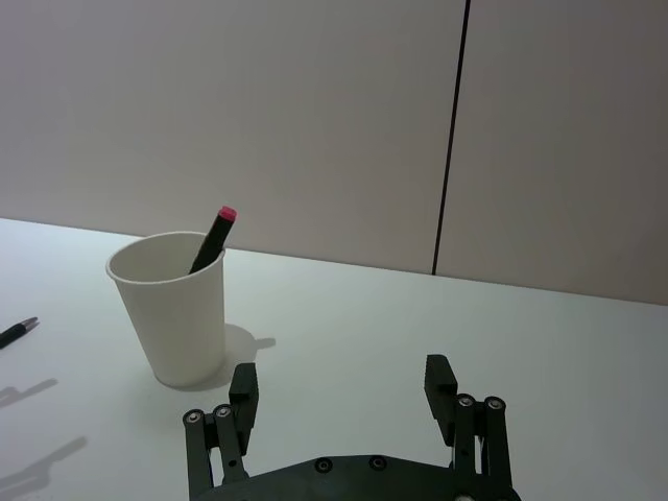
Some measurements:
(1) What depth would a depth sensor at the camera report for the surface at (x=578, y=452)? Round it. Say it as you would aloud.
Solution: twenty-nine centimetres
(2) What's the length of the vector from the surface at (x=150, y=380) to the surface at (x=253, y=481)? Round it. Say it as you would aloud.
Solution: twenty-eight centimetres
(3) Estimate depth: the surface at (x=111, y=263). Round it. Say it as you would aloud.
Solution: thirty-one centimetres
(4) Report the depth value at the surface at (x=436, y=225). Round it. Say it as you would aloud.
Solution: forty-seven centimetres
(5) How far does the surface at (x=578, y=452) sit from the surface at (x=377, y=177)? Round it. Say it as you would aloud.
Solution: thirty-one centimetres
